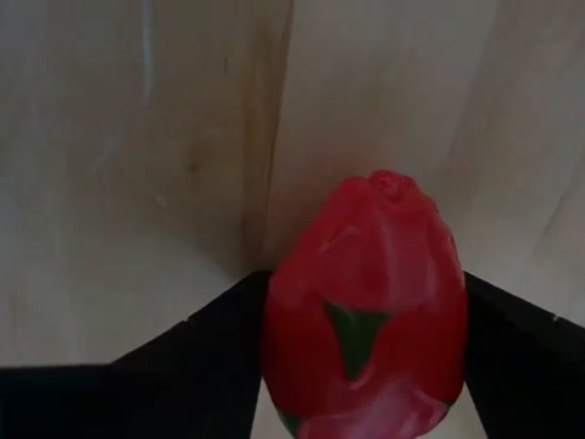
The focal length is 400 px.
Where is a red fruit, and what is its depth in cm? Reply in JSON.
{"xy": [363, 304], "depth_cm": 7.1}
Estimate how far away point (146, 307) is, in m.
0.10
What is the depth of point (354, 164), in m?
0.09
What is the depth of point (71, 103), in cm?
7.2
